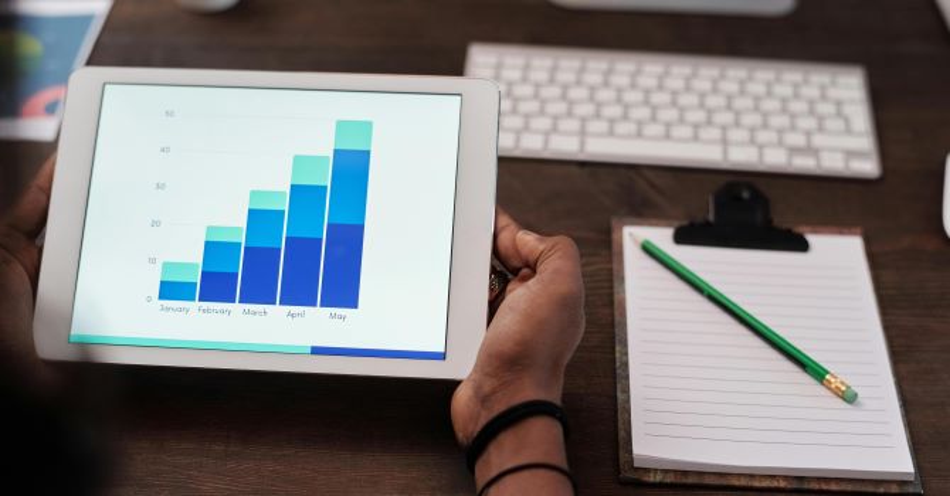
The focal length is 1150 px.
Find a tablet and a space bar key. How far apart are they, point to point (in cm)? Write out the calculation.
Tablet: at (272, 221), depth ≈ 63.6 cm
Space bar key: at (654, 149), depth ≈ 74.9 cm
Gap across the image ≈ 23.4 cm
Depth gap = 74.9 − 63.6 = 11.3 cm
Distance = √(gap across the image² + depth gap²) = √(23.4² + 11.3²) = 26.0 cm
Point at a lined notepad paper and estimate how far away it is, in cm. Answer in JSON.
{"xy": [747, 377], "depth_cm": 66.1}
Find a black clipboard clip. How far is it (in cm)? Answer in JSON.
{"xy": [739, 223], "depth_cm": 72.0}
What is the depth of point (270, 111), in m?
0.65
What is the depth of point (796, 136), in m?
0.75
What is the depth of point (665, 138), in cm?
75.4
